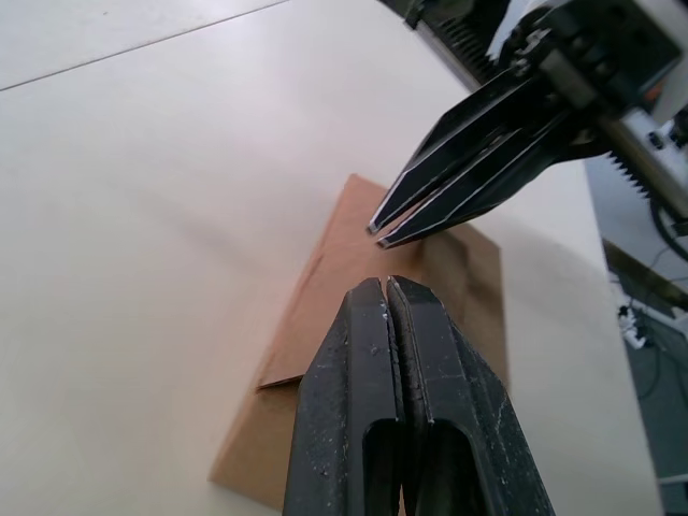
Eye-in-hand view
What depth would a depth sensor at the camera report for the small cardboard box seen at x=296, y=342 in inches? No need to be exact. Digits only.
4
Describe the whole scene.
A black gripper with its fingers nearly closed points up from the bottom of the view, while a second black gripper reaches in from the upper right. Between and beneath them, a flat brown cardboard item with a folded flap lies on a white tabletop. Beyond the table's edge on the right, the floor and some cables are visible.
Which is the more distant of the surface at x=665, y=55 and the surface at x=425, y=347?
surface at x=665, y=55
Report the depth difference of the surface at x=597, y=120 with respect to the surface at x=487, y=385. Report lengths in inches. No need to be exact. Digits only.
2
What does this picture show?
Two black robot grippers are positioned over a flat, brown cardboard item on a white table.
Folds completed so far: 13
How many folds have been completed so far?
13 folds
